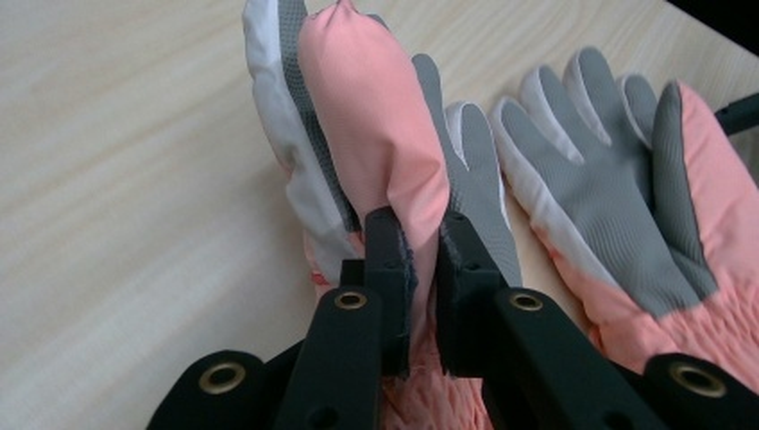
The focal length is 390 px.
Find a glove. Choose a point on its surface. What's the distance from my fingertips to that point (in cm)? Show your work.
Where the fingertips would meet: pixel (412, 240), depth ~ 11.4 cm
Glove: pixel (636, 194), depth ~ 17.8 cm
Forward = object depth - fingertip depth = 17.8 - 11.4 = 6.4 cm
Right of the fingertips ~ 10.9 cm
Down from the fingertips ~ -1.7 cm
Straight-line distance = sqrt(forward**2 + right**2 + down**2) = sqrt(6.4**2 + 10.9**2 + (-1.7)**2) = 12.8 cm
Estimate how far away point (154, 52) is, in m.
0.204
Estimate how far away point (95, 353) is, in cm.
13.7
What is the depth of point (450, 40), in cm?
25.5
